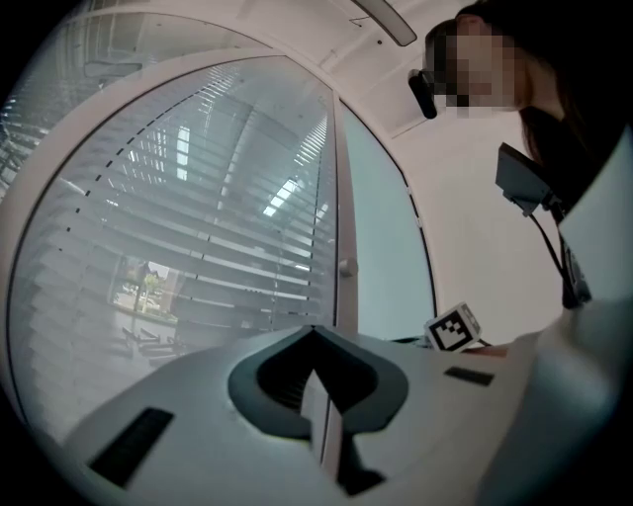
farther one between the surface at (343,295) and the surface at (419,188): the surface at (419,188)
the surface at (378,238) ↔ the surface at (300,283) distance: 0.458 m
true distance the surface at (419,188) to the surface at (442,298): 1.146 m
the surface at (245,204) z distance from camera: 0.183 m
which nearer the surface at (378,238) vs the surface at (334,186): the surface at (334,186)
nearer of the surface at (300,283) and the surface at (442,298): the surface at (300,283)
